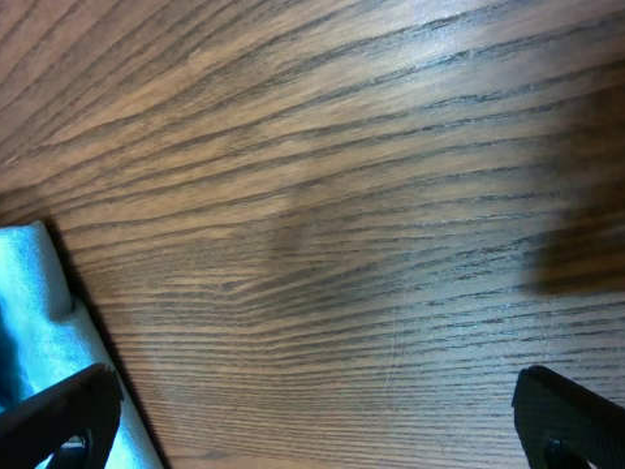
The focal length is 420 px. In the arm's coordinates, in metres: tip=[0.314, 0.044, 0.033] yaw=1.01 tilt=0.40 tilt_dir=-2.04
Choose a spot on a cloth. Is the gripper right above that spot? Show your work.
Cloth: at (0, 334)
Going straight down, the gripper lands at: (371, 287)
Gap right in the picture ≈ -0.190 m
Gap up in the picture ≈ -0.071 m
Picture right, in the arm's axes = (cos(yaw), sin(yaw)) = (cos(1.01), sin(1.01)) = (0.532, 0.847)
Picture up, in the arm's axes = (-sin(yaw), cos(yaw)) = (-0.847, 0.532)
Move = gap right · picture right + gap up · picture up = -0.190 · (0.532, 0.847) + (-0.071) · (-0.847, 0.532) = (-0.041, -0.199) m
Goal = tip + move = (0.314, 0.044) + (-0.041, -0.199) = (0.273, -0.155) m
Length of the move = √((-0.041)² + (-0.199)²) = 0.203 m
Lined up (within 0.02 m)? 0.203 ≥ 0.02, so no
